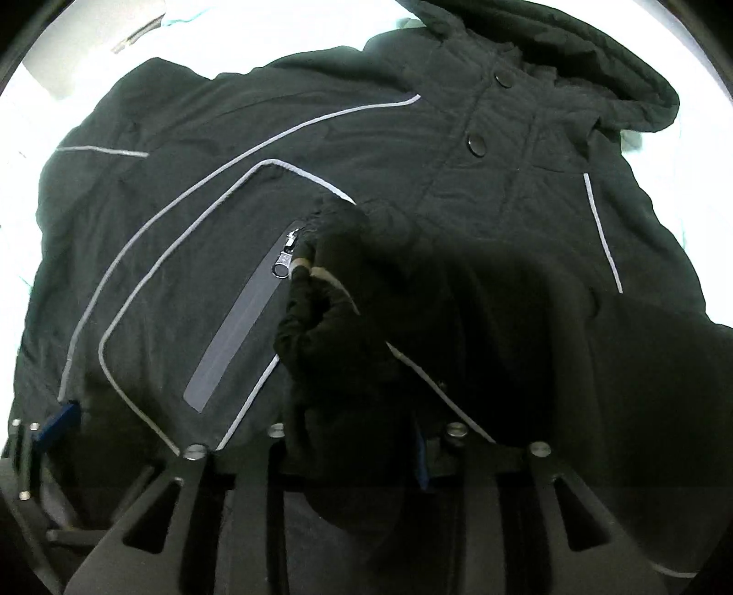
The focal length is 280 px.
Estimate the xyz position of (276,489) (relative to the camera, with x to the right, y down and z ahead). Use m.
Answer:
(-0.024, 0.049, 0.061)

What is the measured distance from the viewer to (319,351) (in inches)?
3.14

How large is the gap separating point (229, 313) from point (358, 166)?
10.0 cm

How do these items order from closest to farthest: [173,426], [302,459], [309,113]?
[302,459] < [173,426] < [309,113]

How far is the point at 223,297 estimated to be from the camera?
0.118m

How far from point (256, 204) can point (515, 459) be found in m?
0.153

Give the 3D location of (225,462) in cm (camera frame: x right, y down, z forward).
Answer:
(-4.3, 4.8, 6.8)

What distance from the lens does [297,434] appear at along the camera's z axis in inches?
3.05

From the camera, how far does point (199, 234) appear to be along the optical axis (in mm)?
123

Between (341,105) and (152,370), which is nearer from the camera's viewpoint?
(152,370)

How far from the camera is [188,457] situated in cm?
6.5

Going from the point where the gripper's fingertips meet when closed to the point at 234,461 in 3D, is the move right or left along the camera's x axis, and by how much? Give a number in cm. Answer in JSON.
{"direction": "left", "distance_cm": 4.1}

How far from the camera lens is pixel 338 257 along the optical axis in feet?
0.323

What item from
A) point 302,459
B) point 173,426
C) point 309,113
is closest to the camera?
point 302,459

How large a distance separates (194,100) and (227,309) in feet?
0.651

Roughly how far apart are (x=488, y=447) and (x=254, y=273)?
117 millimetres

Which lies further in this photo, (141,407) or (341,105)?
(341,105)

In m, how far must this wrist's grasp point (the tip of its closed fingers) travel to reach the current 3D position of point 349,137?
0.131

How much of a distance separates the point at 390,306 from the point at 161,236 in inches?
5.15

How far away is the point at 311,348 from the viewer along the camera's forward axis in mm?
79

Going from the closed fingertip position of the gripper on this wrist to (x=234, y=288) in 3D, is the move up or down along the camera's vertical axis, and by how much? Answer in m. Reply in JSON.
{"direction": "up", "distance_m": 0.045}

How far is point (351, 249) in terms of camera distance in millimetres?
103

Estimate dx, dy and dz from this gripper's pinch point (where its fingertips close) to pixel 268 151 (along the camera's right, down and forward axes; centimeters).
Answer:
(-5.7, -12.4, 0.6)

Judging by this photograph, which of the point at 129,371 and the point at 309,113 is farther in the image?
the point at 309,113

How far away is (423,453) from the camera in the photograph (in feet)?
0.243

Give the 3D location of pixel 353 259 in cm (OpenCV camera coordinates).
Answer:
(-0.4, -1.7, 10.2)

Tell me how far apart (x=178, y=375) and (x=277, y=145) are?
13.4 cm
